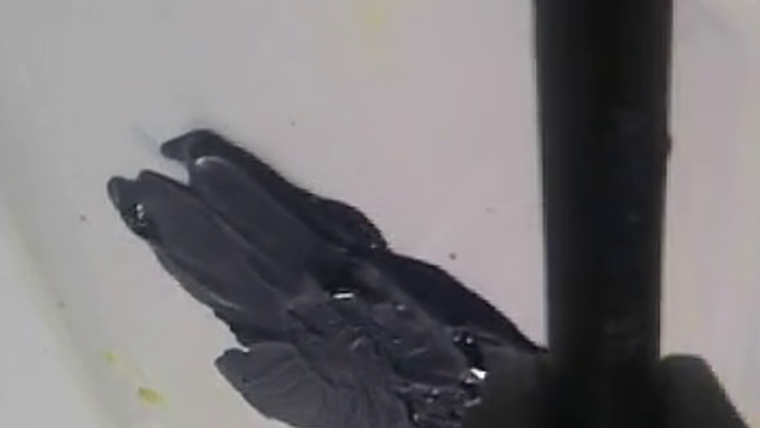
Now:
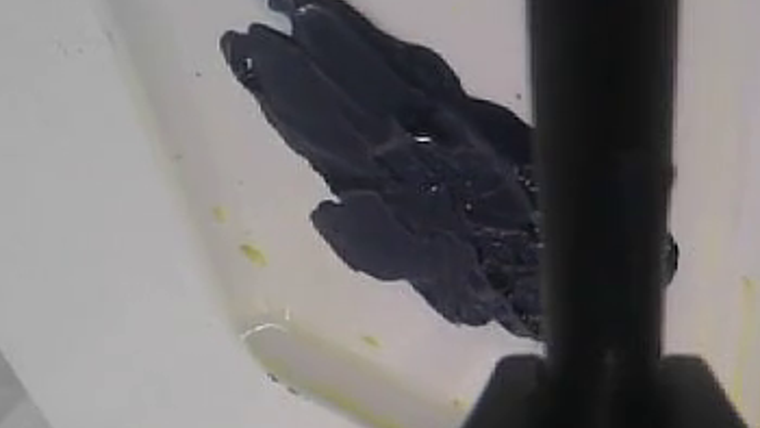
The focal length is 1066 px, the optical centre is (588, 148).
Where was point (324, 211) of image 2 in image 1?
[231, 359]
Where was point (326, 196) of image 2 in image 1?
[233, 345]
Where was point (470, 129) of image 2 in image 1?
[397, 287]
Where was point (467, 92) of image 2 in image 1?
[394, 250]
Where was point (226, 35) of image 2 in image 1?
[113, 181]
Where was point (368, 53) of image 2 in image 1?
[278, 206]
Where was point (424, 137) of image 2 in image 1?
[344, 293]
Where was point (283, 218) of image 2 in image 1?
[184, 364]
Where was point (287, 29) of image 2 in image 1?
[184, 178]
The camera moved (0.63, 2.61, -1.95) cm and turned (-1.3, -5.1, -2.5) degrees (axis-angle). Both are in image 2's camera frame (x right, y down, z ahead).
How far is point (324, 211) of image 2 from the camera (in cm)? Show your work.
Match in image 1: (231, 359)
Lens distortion: small
Corrected for the turn = (231, 359) rotated by (1.3, 5.1, 2.5) degrees = (327, 316)
Disparity in y = 316 - 211 = 105 px
Pixels from centre = 316 - 148 = 168 px
Depth = (focal length · move down - pixels from centre · move ahead) / disparity = (1066 · 2.61 - 168 · (-1.95)) / 105 = (2782.26 - (-327.6)) / 105 = 3109.86 / 105 = 29.6 cm
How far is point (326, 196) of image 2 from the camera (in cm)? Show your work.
Match in image 1: (233, 345)
Lens distortion: small
Corrected for the turn = (233, 345) rotated by (1.3, 5.1, 2.5) degrees = (329, 302)
Disparity in y = 302 - 196 = 106 px
Pixels from centre = 302 - 148 = 154 px
Depth = (focal length · move down - pixels from centre · move ahead) / disparity = (1066 · 2.61 - 154 · (-1.95)) / 106 = (2782.26 - (-300.3)) / 106 = 3082.56 / 106 = 29.1 cm
